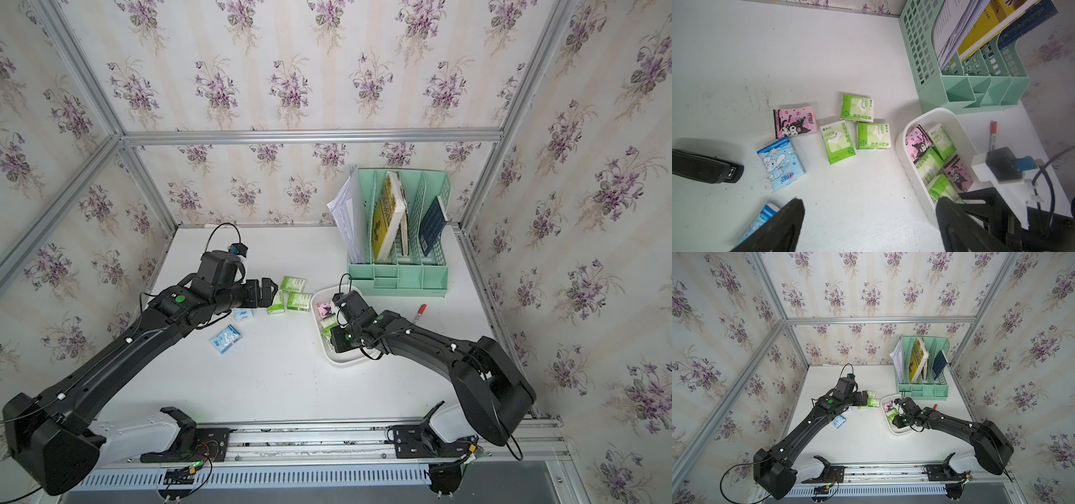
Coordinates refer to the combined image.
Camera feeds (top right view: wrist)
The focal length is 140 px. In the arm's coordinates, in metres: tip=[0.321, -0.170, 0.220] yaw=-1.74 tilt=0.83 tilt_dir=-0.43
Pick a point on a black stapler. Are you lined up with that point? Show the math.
Black stapler: at (704, 167)
Where the gripper would land, going straight down: (843, 185)
Error right in the picture ≈ -0.208 m
Error up in the picture ≈ 0.029 m
Picture right, in the arm's axes = (cos(yaw), sin(yaw)) = (cos(-1.74), sin(-1.74)) = (-0.168, -0.986)
Picture up, in the arm's axes = (-sin(yaw), cos(yaw)) = (0.986, -0.168)
Move = error right * picture right + error up * picture up = -0.208 * (-0.168, -0.986) + 0.029 * (0.986, -0.168) = (0.064, 0.200) m
Target = tip + move = (0.321, -0.170) + (0.064, 0.200) = (0.385, 0.030) m
Distance to move = sqrt(0.064^2 + 0.200^2) = 0.210 m
Lined up (within 0.02 m)? 0.210 >= 0.02, so no
